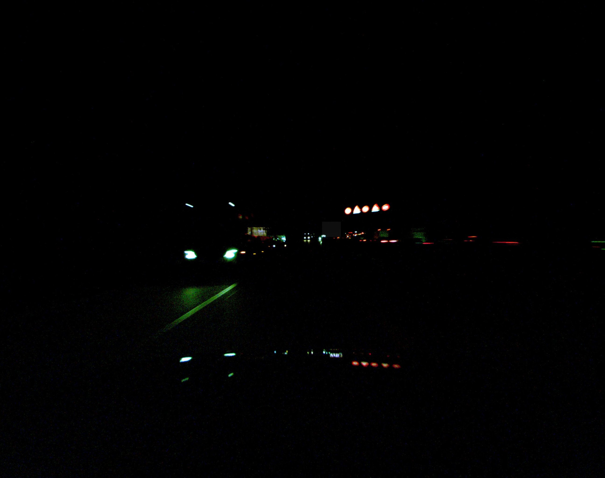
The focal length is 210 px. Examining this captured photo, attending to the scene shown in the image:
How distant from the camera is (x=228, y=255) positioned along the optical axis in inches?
373

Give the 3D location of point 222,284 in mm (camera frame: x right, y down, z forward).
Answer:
(-3090, 1660, 8109)

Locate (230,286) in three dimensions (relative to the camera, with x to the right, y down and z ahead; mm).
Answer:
(-2628, 1645, 7671)

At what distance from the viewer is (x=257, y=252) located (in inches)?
516

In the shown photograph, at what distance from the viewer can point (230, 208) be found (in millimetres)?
9668

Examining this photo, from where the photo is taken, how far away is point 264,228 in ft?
50.0

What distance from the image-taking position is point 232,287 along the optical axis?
7465 mm

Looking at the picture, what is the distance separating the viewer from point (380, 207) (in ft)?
140

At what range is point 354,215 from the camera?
43.6 meters

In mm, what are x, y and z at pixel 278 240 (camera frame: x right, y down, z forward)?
(-2561, -122, 21635)

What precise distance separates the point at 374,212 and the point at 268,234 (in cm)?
3198

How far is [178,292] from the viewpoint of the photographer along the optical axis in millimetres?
7017

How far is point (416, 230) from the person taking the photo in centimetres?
2933

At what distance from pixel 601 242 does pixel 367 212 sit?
38.7 metres

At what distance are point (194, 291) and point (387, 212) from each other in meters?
42.2

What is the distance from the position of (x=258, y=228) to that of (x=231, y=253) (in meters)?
3.97
